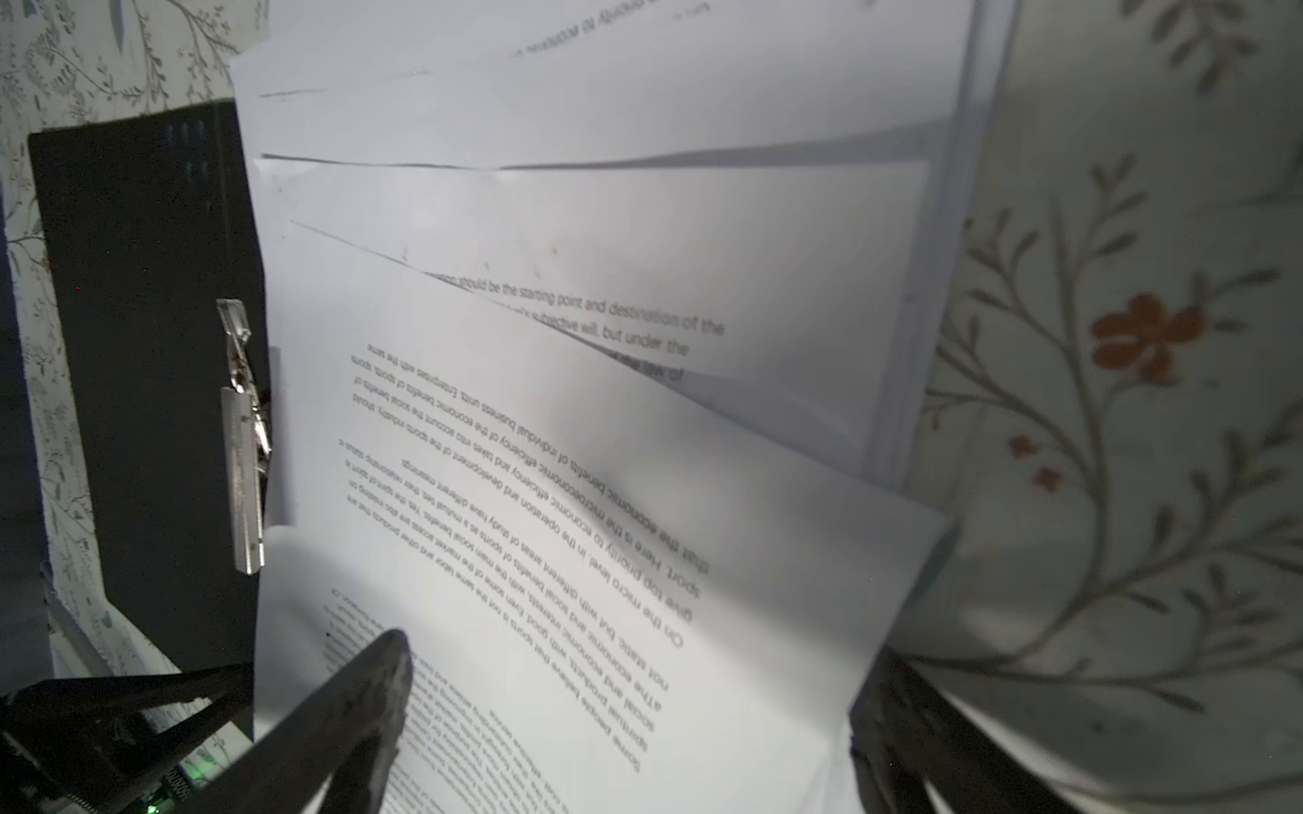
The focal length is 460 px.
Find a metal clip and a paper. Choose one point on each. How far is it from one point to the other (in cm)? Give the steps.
Metal clip: pixel (246, 431), depth ≈ 18.8 cm
Paper: pixel (531, 583), depth ≈ 13.9 cm
Offset in the image plane ≈ 13.3 cm
Depth offset = 18.8 − 13.9 = 4.9 cm
Distance = √(offset in the image plane² + depth offset²) = √(13.3² + 4.9²) = 14.2 cm
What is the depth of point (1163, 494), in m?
0.075
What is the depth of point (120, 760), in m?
0.201
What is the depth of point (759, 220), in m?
0.096
